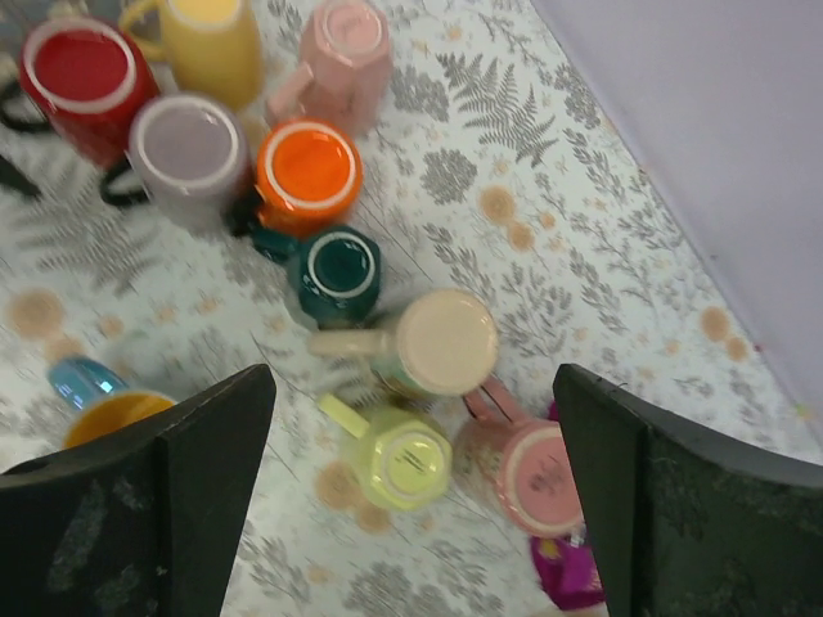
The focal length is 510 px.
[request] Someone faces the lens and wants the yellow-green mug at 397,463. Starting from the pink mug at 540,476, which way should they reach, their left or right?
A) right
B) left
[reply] A
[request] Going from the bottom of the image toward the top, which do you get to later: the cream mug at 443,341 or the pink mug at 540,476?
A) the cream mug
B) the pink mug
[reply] A
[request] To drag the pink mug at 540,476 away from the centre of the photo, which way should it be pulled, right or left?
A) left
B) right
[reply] B
